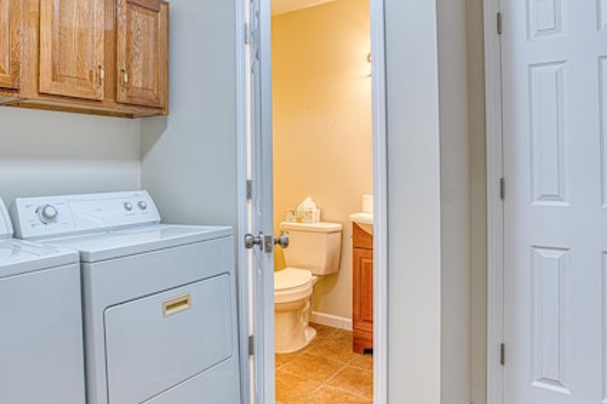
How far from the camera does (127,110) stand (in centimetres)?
219

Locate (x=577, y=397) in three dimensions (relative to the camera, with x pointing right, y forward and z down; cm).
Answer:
(110, 208, 79)

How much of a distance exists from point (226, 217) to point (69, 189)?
2.70ft

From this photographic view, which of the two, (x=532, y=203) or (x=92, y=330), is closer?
(x=92, y=330)

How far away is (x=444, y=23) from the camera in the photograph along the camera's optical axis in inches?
69.4

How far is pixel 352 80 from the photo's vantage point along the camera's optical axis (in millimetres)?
3235

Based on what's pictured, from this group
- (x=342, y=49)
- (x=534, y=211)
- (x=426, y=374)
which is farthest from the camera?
(x=342, y=49)

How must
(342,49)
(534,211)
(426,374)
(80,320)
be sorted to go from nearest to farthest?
(80,320)
(426,374)
(534,211)
(342,49)

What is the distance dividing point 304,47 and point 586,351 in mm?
2512

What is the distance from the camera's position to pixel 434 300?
1734 mm

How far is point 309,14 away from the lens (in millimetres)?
3375

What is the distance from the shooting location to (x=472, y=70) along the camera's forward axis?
84.3 inches

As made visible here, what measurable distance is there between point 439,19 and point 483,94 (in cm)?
57

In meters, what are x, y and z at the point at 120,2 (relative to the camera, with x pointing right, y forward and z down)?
(-0.89, 2.02, -0.97)

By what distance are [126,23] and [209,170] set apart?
835mm

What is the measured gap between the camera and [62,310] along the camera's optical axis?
4.59ft

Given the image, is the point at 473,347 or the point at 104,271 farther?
the point at 473,347

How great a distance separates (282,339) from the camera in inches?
117

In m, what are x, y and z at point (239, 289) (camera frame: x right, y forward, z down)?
(-0.32, 2.17, 0.41)

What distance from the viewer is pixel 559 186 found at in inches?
80.5

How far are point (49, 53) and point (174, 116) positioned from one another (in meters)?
0.72

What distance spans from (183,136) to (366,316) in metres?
1.60
